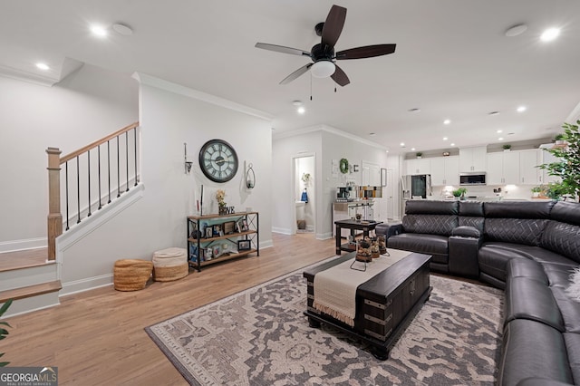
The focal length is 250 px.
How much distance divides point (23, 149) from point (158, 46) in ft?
8.56

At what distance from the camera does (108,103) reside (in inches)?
161

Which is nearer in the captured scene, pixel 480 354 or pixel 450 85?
pixel 480 354

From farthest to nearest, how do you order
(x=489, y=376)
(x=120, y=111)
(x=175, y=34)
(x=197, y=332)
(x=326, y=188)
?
(x=326, y=188) → (x=120, y=111) → (x=175, y=34) → (x=197, y=332) → (x=489, y=376)

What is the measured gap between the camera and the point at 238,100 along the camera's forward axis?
4.33 meters

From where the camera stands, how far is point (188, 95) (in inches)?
154

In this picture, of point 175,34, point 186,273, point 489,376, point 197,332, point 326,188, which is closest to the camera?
point 489,376

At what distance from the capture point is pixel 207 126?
13.7 ft

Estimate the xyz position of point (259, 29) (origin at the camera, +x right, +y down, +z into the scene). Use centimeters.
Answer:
(-30, -164, 246)

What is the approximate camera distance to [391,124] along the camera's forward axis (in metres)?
5.98

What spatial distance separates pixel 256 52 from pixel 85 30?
67.3 inches

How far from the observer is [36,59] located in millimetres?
3020

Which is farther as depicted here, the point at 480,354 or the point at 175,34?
the point at 175,34

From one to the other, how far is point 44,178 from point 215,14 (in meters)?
3.52

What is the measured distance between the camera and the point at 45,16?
2.28 metres

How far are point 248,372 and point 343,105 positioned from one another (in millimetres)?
4342

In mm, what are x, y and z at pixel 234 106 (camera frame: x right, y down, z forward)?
(-1018, -1581, 4484)

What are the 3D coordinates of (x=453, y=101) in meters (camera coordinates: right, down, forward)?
(2.95, -1.66, 4.42)

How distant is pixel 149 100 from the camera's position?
11.6ft

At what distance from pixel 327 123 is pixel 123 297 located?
508cm

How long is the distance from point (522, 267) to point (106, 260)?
4.62 metres

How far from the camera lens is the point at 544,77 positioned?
3523 millimetres

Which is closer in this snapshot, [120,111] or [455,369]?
[455,369]
